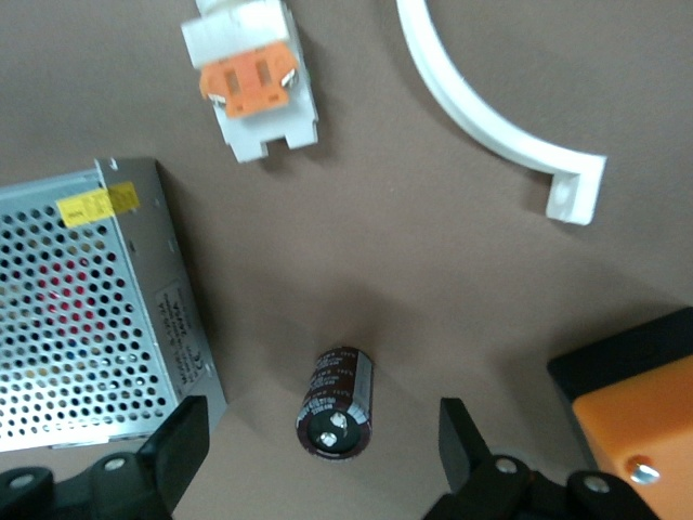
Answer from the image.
Gripper-to-capacitor alignment offset, please. Answer in centimeters.
Right 0.5 centimetres, up 1.1 centimetres

Along the viewing direction, how far away is the capacitor?
A) 7.4 centimetres B) 34.5 centimetres C) 74.3 centimetres D) 16.0 centimetres
D

